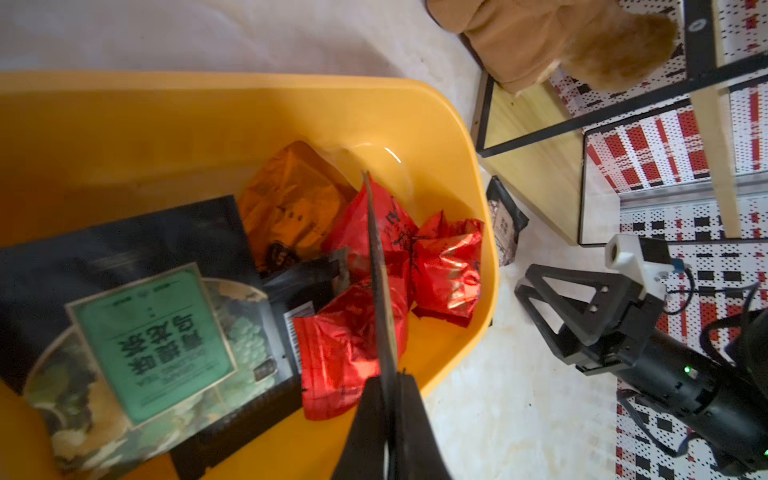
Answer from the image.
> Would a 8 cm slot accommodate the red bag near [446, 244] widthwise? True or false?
true
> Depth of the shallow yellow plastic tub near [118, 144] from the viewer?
Looks like 11.3 cm.
